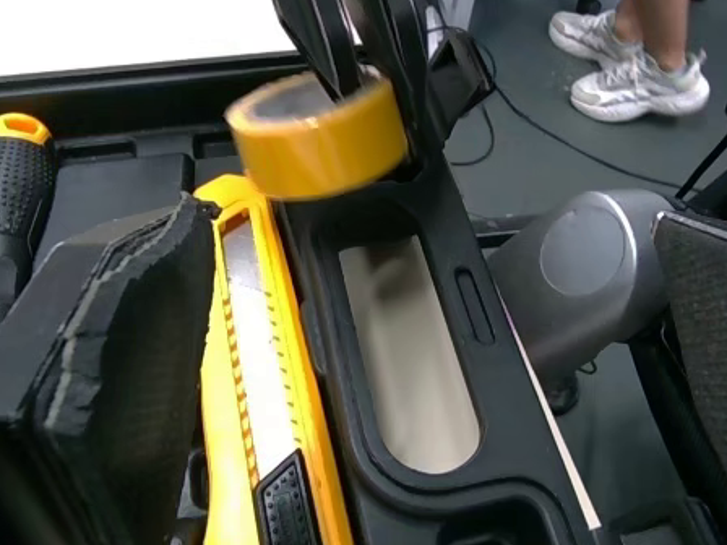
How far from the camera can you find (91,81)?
0.758ft

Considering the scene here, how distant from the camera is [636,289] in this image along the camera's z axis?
36.5cm

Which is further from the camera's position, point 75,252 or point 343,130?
point 343,130

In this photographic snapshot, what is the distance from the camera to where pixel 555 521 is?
15.2 centimetres

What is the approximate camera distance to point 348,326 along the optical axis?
0.620ft

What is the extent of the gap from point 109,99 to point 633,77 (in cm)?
133.5

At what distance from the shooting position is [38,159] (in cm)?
22.2

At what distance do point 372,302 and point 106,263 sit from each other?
14.4 cm

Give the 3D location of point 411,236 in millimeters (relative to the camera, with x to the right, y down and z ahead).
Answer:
(17, -13, 219)

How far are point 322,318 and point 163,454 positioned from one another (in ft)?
0.386

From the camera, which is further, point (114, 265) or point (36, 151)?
point (36, 151)

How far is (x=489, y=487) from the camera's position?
6.28 inches

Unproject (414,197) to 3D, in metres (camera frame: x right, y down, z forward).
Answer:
(0.017, -0.026, 0.217)

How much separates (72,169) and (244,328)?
0.095 metres

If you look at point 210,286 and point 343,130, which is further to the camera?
point 343,130

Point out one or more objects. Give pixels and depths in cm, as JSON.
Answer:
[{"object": "utility knife", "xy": [242, 372], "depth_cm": 18.1}]

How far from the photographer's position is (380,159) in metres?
0.171

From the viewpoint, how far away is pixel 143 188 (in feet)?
0.747
